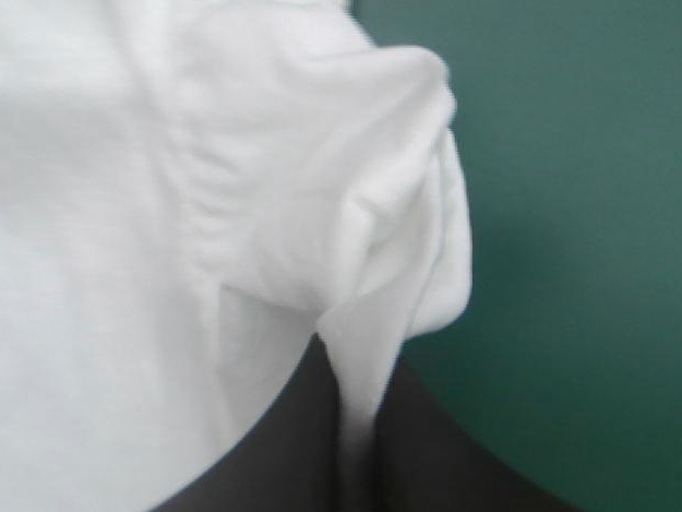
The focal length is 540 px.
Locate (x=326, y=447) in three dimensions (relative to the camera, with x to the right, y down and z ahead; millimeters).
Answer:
(-2, 27, 78)

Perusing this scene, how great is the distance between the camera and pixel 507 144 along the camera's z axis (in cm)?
15.6

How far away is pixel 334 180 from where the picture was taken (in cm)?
15.5

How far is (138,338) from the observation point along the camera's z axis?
189 millimetres

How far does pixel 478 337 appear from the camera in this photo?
6.87 inches

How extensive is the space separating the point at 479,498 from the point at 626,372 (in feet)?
0.428

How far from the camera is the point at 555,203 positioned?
6.28 inches

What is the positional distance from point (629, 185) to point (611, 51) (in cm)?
3.8

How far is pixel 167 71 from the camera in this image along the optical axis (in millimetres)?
162

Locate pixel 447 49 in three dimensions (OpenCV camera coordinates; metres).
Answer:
(0.030, -0.059, 0.151)

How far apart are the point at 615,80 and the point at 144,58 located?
13.7 cm

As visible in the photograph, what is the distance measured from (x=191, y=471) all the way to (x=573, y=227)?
0.153 meters

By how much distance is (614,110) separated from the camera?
150 millimetres

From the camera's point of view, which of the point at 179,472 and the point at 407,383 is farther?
the point at 179,472

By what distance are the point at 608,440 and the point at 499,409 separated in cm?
3.5

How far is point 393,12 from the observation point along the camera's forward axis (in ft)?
0.491

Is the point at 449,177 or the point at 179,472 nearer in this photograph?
the point at 449,177

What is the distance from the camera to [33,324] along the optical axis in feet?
0.625

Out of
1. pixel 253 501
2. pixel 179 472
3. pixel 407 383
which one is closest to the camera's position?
pixel 253 501

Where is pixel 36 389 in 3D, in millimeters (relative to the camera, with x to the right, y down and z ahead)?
(-109, 47, 197)

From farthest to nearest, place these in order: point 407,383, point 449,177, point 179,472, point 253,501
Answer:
point 179,472 → point 449,177 → point 407,383 → point 253,501

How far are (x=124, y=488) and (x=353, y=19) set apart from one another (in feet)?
0.590

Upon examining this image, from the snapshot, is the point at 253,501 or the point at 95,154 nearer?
the point at 253,501
